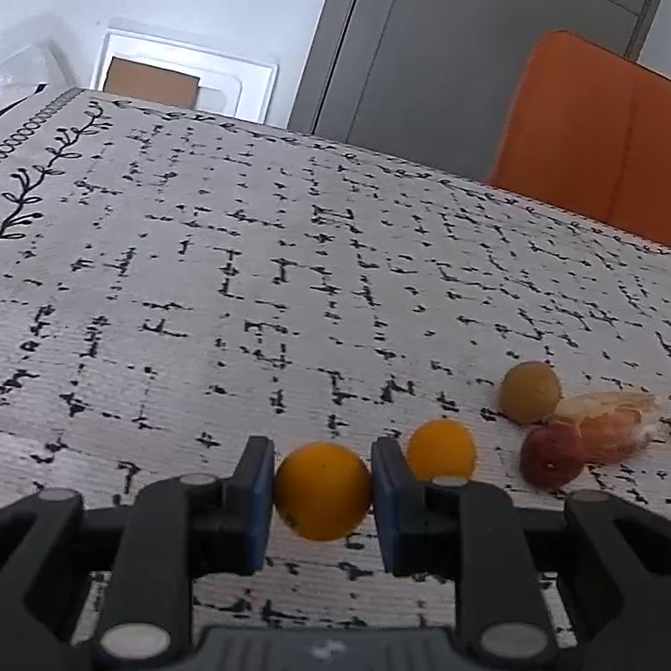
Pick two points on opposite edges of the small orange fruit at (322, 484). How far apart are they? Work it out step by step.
Physical size ≈ 2.1 cm
Endpoints: (322, 442), (322, 541)
Size in the image = 541 − 442 = 99 px
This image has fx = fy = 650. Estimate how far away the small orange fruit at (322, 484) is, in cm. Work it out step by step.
Depth = focal length × physical size ÷ size in the image = 650 × 2.1 ÷ 99 = 13.8 cm
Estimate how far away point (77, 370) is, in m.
0.200
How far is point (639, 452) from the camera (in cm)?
26.4
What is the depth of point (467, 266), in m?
0.363
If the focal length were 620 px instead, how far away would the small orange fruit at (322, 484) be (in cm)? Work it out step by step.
Depth = focal length × physical size ÷ size in the image = 620 × 2.1 ÷ 99 = 13.2 cm
